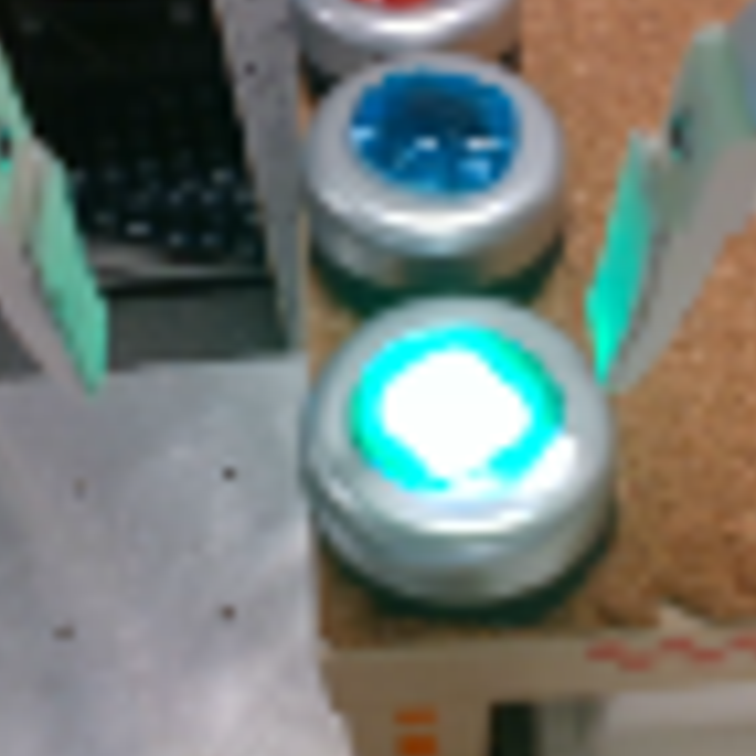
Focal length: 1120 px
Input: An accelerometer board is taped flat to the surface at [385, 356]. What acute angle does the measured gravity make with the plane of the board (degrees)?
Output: 73 deg.
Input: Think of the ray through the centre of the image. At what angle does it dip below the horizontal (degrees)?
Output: 56 deg.
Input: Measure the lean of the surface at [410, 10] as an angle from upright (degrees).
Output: 87 deg.
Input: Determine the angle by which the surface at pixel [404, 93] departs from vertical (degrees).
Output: 80 deg.
